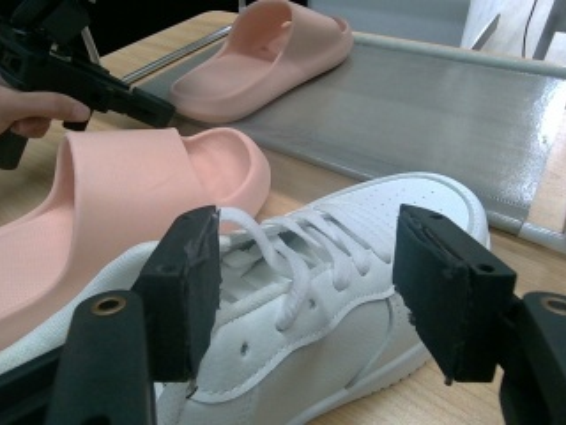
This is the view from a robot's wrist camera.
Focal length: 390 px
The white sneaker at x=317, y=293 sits 134 mm from the camera.
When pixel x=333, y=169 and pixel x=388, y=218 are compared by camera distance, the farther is pixel x=333, y=169.
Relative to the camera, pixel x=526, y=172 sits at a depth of 300 mm.
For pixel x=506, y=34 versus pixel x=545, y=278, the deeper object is pixel x=506, y=34.
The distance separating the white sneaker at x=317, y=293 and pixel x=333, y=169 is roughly 196 mm.
